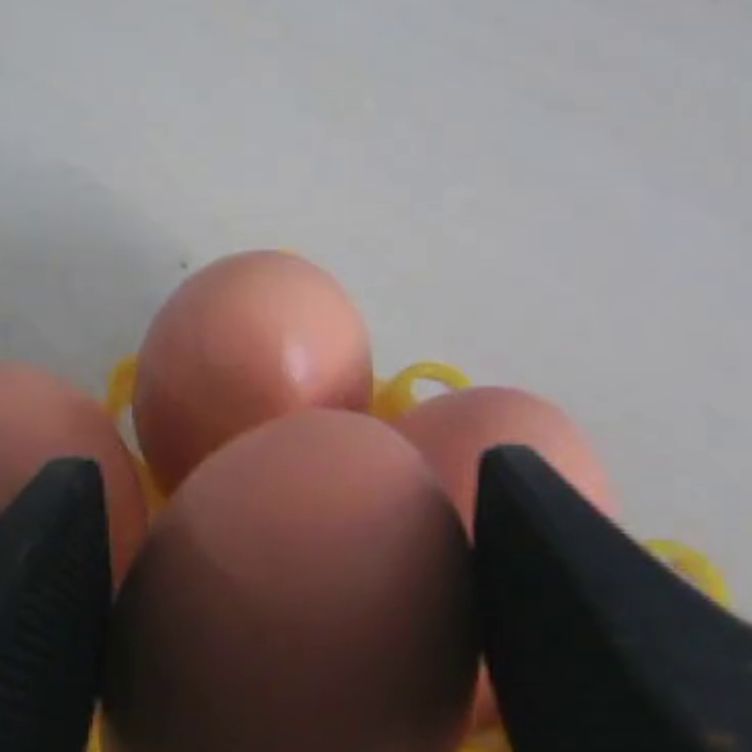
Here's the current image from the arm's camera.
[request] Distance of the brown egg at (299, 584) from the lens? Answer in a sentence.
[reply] The brown egg at (299, 584) sits about 10.0 cm away.
